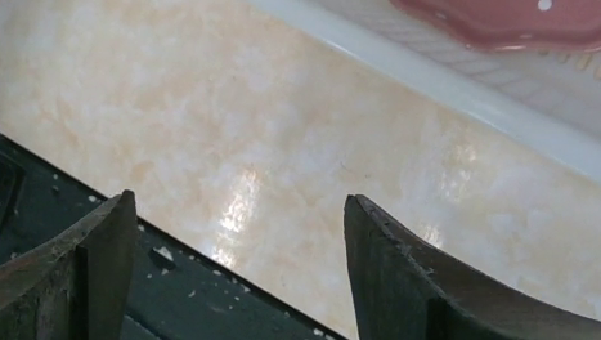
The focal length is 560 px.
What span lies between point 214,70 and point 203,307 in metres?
0.162

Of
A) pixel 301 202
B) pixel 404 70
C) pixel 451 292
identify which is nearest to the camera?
pixel 451 292

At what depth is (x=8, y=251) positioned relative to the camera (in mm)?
451

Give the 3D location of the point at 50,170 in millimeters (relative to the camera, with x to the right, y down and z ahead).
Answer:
(-207, 1, 446)

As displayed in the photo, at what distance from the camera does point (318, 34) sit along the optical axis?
239mm

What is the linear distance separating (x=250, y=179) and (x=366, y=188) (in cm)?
7.9

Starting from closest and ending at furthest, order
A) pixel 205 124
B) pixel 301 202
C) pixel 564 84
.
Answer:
1. pixel 564 84
2. pixel 301 202
3. pixel 205 124

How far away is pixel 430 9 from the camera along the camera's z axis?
1.004ft

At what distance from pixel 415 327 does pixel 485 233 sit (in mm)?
234

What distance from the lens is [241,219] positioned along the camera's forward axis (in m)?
0.371

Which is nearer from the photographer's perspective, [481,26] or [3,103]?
[481,26]

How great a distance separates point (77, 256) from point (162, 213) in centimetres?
30.7

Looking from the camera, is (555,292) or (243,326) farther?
(243,326)

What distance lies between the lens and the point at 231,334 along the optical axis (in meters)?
0.367

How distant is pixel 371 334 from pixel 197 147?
11.23 inches

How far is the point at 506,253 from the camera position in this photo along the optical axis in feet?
1.001

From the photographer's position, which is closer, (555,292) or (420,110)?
(555,292)

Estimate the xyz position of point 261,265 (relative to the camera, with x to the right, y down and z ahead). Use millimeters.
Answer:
(-26, 61, 364)

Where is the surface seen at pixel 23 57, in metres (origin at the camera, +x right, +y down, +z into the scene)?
(-0.245, -0.099, 0.466)

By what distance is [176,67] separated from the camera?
398mm

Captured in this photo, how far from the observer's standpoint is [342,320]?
1.115 feet

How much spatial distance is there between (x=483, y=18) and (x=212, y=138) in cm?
18.8

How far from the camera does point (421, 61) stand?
22.0 cm
